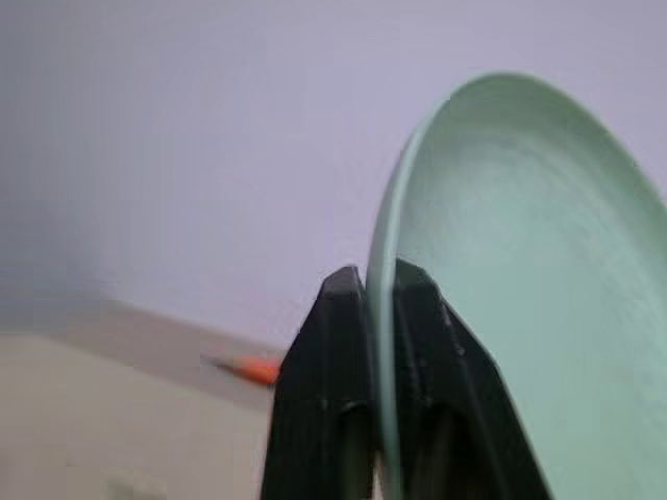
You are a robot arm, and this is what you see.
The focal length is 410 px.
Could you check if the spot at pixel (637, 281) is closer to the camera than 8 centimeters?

No

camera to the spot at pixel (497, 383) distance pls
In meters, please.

Roughly 0.062 meters from the viewpoint.

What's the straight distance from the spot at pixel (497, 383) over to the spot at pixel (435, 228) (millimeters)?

~64 millimeters

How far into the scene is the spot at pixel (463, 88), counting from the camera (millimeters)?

Close to 116 millimeters.

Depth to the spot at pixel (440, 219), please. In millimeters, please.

Roughly 122 millimeters.

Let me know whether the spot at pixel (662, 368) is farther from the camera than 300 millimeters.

No

